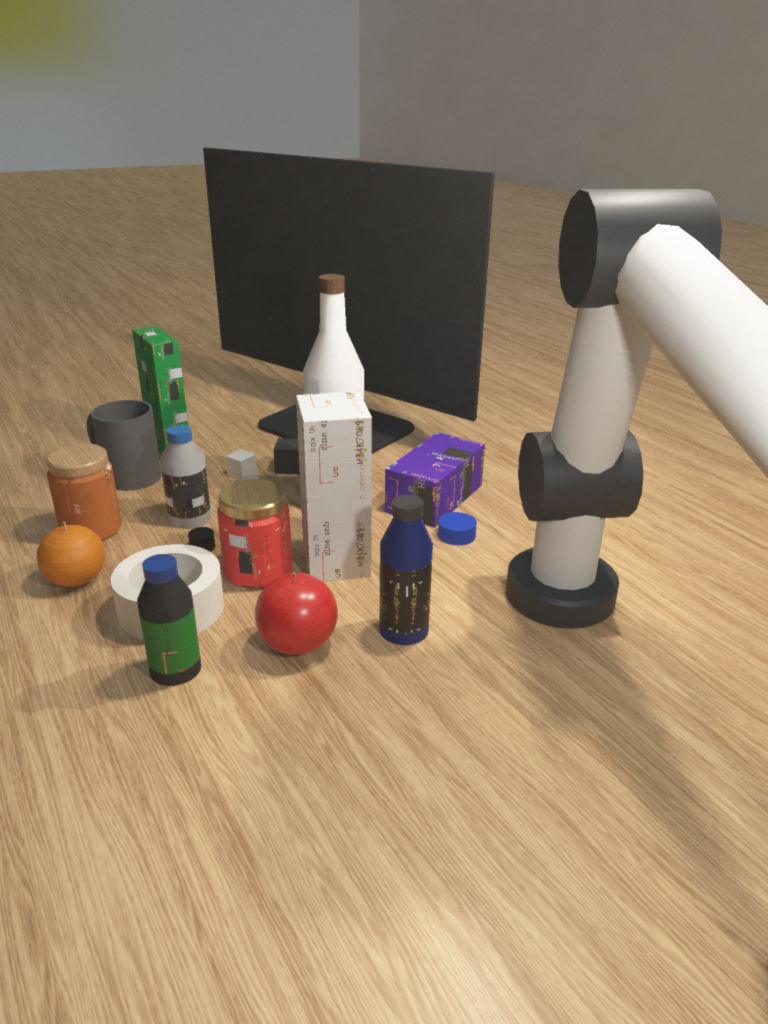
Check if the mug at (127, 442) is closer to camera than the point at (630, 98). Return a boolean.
True
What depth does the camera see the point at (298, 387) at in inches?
57.2 in.
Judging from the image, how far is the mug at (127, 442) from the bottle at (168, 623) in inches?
16.8 in.
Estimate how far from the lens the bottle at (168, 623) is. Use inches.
27.8 in.
